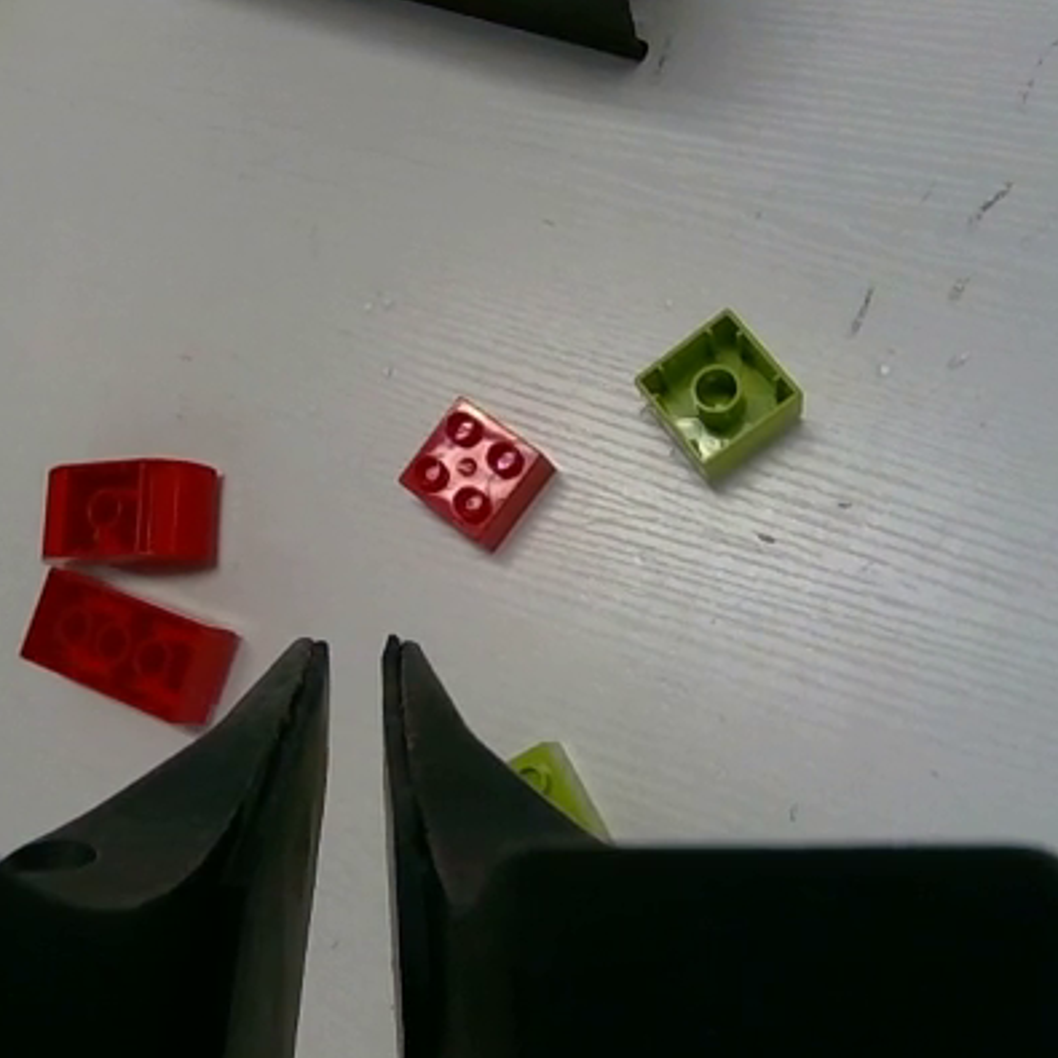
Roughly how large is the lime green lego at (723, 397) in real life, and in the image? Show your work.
Real span ≈ 3.5 cm
Edge pixels: (683, 344), (761, 446)
Span in the image = sqrt((761 - 683)^2 + (446 - 344)^2) = 128 px
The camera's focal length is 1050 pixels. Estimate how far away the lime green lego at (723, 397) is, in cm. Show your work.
Distance from the camera = focal length * real span / span in the image = 1050 * 3.5 / 128 = 28.7 cm
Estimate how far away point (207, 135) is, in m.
0.381
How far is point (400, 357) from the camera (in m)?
0.338
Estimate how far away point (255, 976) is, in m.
0.088
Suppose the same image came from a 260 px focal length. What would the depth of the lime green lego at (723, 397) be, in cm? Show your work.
Distance from the camera = focal length * real span / span in the image = 260 * 3.5 / 128 = 7.1 cm
